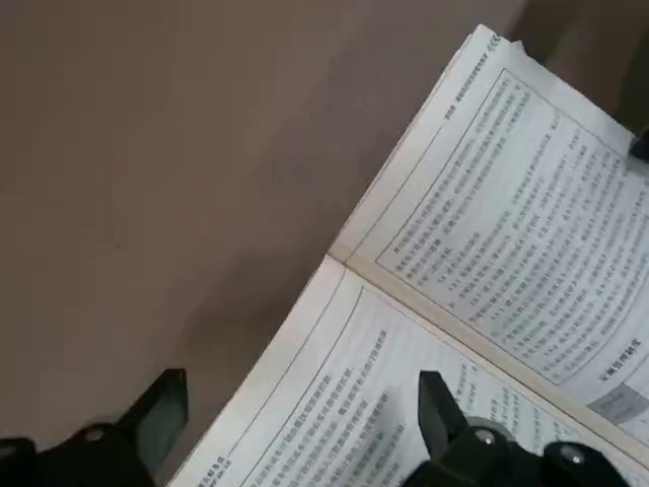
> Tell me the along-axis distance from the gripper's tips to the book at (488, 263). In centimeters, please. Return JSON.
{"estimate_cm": 4.9}
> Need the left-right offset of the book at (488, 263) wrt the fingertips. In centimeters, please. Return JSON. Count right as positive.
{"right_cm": 8.9}
